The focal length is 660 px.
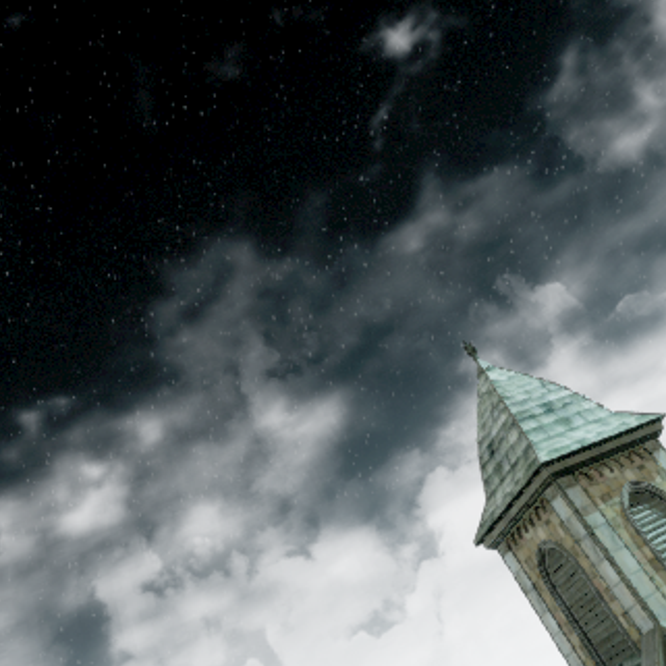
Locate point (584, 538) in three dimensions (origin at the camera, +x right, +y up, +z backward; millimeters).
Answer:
(7625, -6021, -22085)

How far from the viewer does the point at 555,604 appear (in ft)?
79.3

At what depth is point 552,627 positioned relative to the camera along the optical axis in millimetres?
24553

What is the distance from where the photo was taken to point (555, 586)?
2408 cm

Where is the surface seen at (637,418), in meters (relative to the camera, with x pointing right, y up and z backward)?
(10.69, -2.76, -24.79)

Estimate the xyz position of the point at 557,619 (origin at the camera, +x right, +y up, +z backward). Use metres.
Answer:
(7.34, -9.14, -24.27)

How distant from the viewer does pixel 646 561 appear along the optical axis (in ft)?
70.6

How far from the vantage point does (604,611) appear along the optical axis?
22.3m

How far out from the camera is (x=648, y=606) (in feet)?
67.7

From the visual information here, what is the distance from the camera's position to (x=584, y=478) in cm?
2291

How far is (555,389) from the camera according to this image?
86.7ft

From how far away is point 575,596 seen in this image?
23276 millimetres
